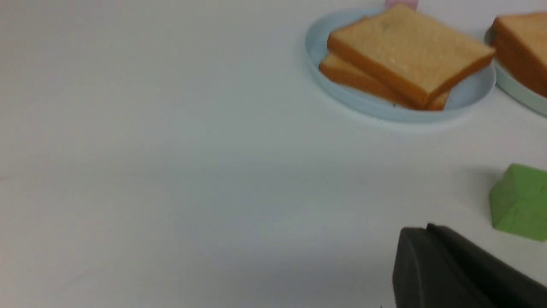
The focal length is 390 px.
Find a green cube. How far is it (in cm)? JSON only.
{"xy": [519, 201], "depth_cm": 24.5}
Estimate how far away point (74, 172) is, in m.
0.27
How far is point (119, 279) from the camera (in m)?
0.22
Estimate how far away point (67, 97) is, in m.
0.32
